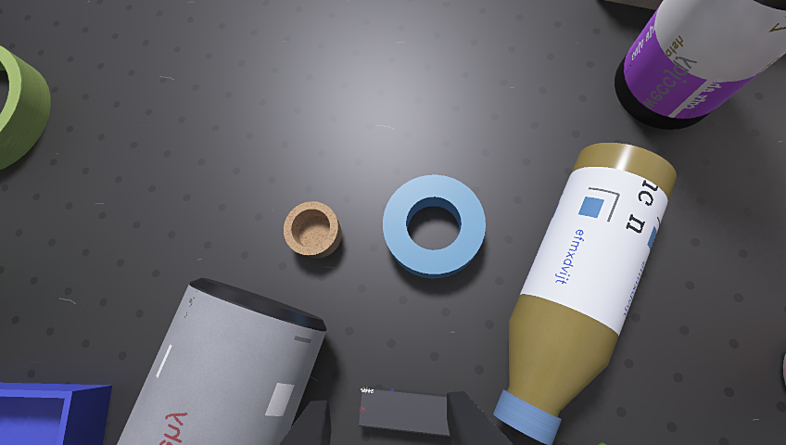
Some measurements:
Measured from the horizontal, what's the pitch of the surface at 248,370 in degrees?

31 deg

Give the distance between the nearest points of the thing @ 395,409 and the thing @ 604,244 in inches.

0.6 inches

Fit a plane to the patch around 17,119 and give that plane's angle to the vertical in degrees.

0 deg

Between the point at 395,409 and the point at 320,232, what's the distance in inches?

4.4 inches

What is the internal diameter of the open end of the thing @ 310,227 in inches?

0.9 inches

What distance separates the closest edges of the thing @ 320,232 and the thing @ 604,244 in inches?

4.2 inches

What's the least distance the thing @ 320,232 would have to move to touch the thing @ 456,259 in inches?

1.1 inches

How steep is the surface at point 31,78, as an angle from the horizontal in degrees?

89 deg

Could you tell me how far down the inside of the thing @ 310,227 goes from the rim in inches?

0.5 inches

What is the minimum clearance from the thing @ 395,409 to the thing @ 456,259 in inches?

2.5 inches

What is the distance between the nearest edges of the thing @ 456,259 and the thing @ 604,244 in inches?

1.2 inches

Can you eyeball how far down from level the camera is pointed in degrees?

75 deg

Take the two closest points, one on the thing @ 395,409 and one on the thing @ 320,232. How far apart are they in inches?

3.1 inches

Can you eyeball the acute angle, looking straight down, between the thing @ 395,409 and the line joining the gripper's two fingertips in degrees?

8 deg

